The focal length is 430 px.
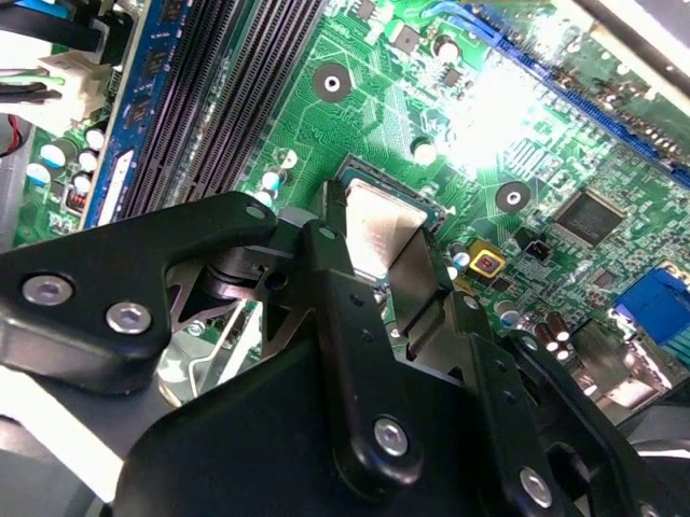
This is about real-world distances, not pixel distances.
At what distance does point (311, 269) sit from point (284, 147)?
0.064m

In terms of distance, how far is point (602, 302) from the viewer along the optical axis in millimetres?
177

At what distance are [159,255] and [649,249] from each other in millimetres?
173

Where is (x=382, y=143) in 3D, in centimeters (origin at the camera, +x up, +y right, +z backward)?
(3.8, 1.3, -14.5)

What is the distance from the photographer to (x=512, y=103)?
0.137m

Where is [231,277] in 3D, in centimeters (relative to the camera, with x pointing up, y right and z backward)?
(-0.5, -2.9, -10.8)

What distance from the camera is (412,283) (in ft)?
0.474

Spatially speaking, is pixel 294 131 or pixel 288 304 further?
pixel 294 131

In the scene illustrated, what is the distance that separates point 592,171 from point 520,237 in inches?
1.30

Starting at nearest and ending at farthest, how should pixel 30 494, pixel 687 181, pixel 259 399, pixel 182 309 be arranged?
pixel 259 399 < pixel 182 309 < pixel 687 181 < pixel 30 494

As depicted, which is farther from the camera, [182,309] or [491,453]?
[182,309]

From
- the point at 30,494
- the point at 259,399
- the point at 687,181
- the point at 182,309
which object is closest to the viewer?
the point at 259,399

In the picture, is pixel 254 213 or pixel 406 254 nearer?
pixel 254 213

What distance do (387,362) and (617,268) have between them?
136 mm

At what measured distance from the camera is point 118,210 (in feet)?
0.486

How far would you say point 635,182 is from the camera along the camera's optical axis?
5.87 inches

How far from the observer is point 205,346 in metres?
0.204

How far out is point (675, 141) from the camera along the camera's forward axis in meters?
0.094

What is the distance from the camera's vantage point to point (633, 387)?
6.15 inches

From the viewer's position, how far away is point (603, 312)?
17.9 centimetres

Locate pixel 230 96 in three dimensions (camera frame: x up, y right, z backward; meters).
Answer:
(0.051, -0.037, -0.136)

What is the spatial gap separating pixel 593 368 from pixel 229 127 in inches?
6.53

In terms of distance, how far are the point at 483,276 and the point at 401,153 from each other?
0.061m
